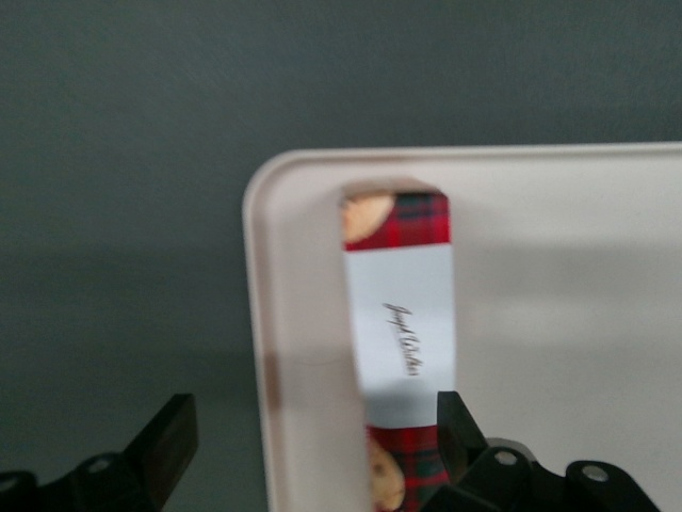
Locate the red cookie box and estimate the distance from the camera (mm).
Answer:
(401, 309), 169 millimeters
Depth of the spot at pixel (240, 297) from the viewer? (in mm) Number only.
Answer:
238
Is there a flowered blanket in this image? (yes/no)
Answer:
no
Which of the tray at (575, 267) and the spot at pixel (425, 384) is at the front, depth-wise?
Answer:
spot at pixel (425, 384)
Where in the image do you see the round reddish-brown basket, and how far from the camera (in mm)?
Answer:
not in frame
